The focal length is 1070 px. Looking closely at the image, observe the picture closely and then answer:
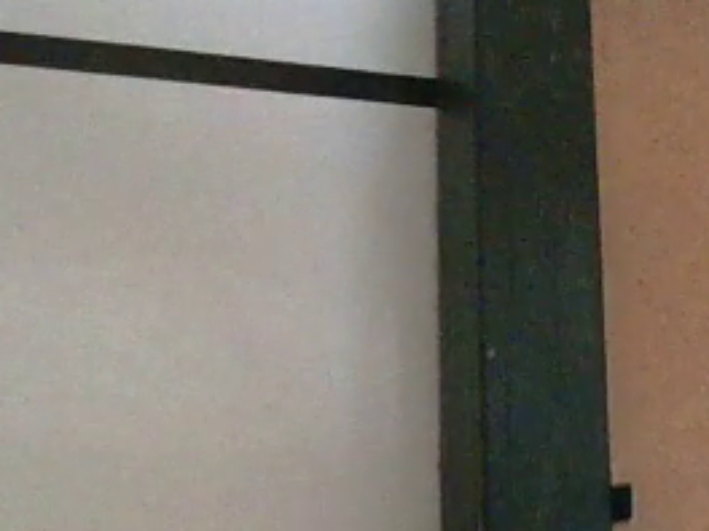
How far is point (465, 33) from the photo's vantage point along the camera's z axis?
130 mm

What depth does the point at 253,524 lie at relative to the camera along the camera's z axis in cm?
11.9

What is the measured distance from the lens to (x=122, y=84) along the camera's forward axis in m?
0.128

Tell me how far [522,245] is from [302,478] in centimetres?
3.7

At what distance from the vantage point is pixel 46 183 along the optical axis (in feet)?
0.403

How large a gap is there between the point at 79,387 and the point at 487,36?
62 mm

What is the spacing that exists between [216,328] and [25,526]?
2.9cm

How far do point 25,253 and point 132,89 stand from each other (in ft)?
0.075

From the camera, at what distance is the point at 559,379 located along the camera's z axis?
120 mm

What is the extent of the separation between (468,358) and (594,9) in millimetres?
55

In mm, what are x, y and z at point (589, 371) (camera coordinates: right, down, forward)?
(27, 12, 121)

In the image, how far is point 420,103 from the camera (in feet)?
0.447

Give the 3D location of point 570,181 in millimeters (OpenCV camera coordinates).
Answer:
(26, -10, 126)

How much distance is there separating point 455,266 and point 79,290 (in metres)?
0.043

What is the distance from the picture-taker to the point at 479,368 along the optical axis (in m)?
0.119

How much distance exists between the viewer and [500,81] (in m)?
0.127

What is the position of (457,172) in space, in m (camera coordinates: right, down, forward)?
(0.013, -0.011, 0.128)

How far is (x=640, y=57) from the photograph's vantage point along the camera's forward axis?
145mm
